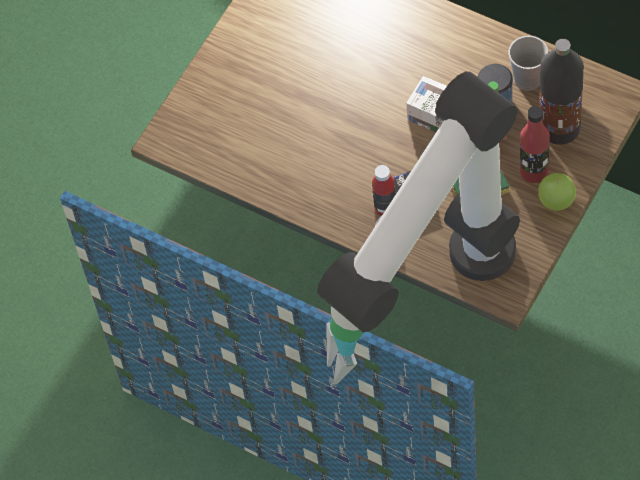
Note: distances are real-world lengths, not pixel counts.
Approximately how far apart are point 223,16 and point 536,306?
108.8 centimetres

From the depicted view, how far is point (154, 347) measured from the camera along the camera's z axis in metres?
5.297

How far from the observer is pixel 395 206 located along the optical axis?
4394mm

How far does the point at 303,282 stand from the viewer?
18.907ft

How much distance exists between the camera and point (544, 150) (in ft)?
15.913

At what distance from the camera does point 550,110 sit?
488.8 cm

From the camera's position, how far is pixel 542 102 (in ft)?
16.056

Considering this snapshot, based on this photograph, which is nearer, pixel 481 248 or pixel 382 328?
pixel 481 248

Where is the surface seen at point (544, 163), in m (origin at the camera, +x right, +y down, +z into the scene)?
(0.464, -0.158, 4.897)

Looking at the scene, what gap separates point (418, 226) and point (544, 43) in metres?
0.775

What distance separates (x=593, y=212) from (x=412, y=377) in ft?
4.168

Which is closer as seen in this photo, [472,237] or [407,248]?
[407,248]

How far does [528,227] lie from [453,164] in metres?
0.575

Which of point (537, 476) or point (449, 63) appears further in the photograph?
point (537, 476)

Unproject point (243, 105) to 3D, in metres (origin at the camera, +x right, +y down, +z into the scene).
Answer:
(-0.164, -0.289, 5.096)

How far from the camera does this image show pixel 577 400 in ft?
18.240

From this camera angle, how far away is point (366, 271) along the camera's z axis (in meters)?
4.397

